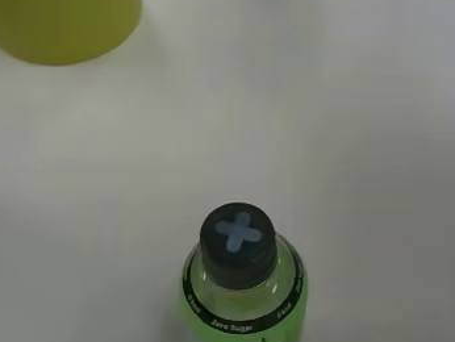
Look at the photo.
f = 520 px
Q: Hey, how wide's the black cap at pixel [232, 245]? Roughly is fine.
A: 0.03 m
